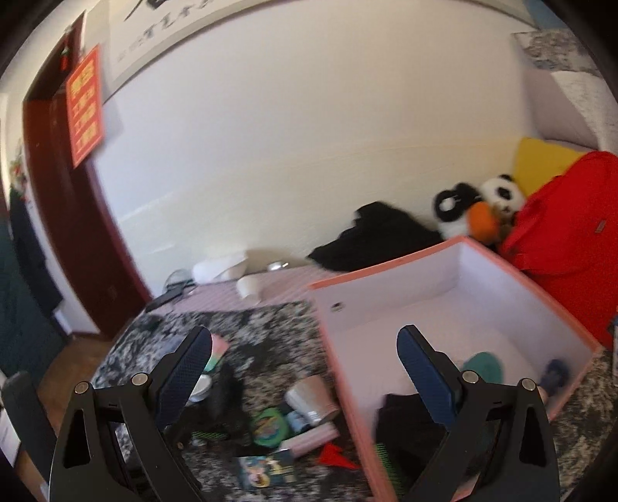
The depth of the surface at [270, 261] is 0.770 m.
Seen from the camera, the surface at [118, 300] lies further off than the surface at [372, 224] by about 0.889 m.
The surface at [406, 421] has a depth from the camera of 0.230 m.
The depth of the surface at [133, 198] is 0.713 m.
